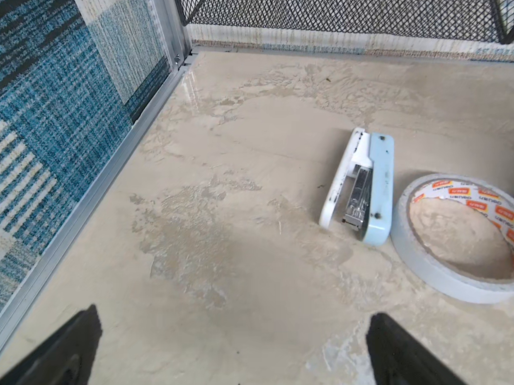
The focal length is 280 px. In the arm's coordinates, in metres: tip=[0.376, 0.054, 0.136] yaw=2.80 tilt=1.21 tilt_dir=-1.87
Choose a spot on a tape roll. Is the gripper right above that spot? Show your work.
Tape roll: at (473, 192)
Where the gripper would land: (257, 381)
Error right in the picture ≈ 0.183 m
Error up in the picture ≈ 0.111 m
Picture right, in the arm's axes = (cos(yaw), sin(yaw)) = (cos(2.80), sin(2.80)) = (-0.942, 0.335)
Picture up, in the arm's axes = (-sin(yaw), cos(yaw)) = (-0.335, -0.942)
Move = error right · picture right + error up · picture up = 0.183 · (-0.942, 0.335) + 0.111 · (-0.335, -0.942) = (-0.210, -0.043) m
New position = tip + move = (0.376, 0.054) + (-0.210, -0.043) = (0.166, 0.011) m
Distance to move = √((-0.210)² + (-0.043)²) = 0.214 m
Lined up (within 0.02 m)? 0.214 ≥ 0.02, so no
